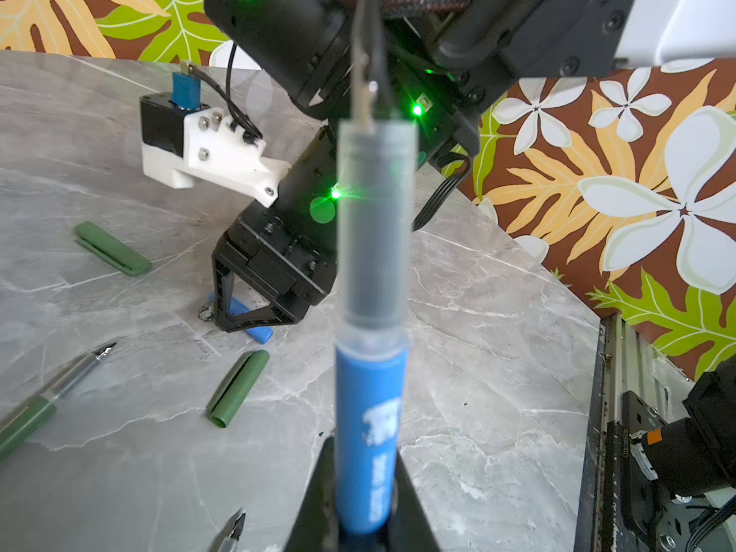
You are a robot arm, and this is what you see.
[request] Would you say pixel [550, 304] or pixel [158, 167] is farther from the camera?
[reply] Pixel [550, 304].
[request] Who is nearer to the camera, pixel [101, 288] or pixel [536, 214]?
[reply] Pixel [101, 288].
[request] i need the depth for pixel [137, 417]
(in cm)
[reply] 20.6cm.
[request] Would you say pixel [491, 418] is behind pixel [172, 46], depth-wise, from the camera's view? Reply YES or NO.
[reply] NO.
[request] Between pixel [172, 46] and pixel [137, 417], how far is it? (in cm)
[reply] 47.9cm.
